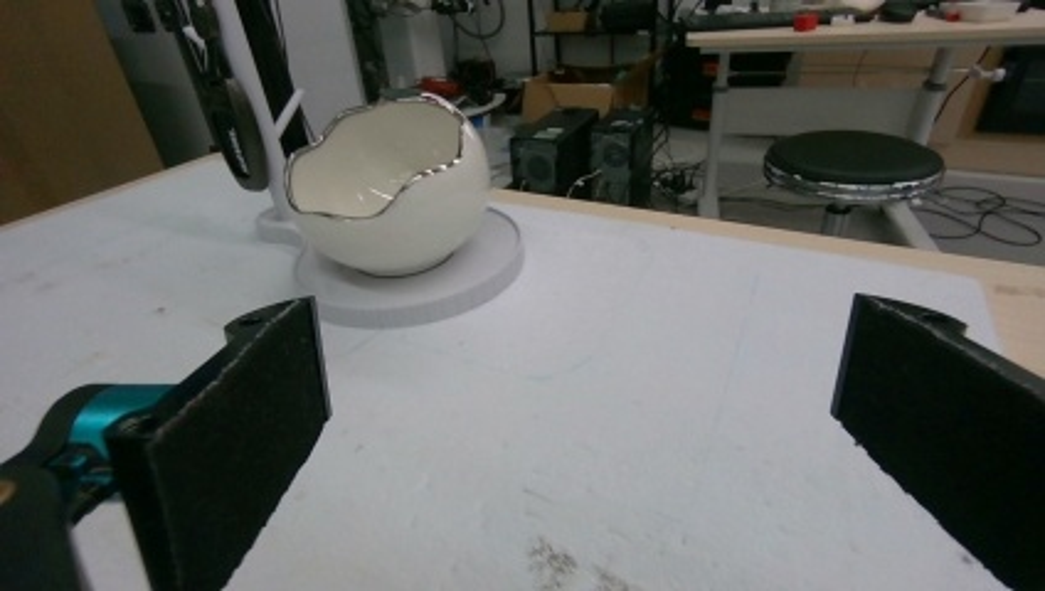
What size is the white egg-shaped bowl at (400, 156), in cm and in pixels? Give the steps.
Physical size ≈ 12.5 cm
Edges: (291, 214), (487, 165)
Size in the image = √((487 - 291)² + (214 - 165)²) = 202 px
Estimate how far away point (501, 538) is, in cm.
20.9
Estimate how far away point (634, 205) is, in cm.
191.8
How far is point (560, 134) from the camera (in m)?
1.69
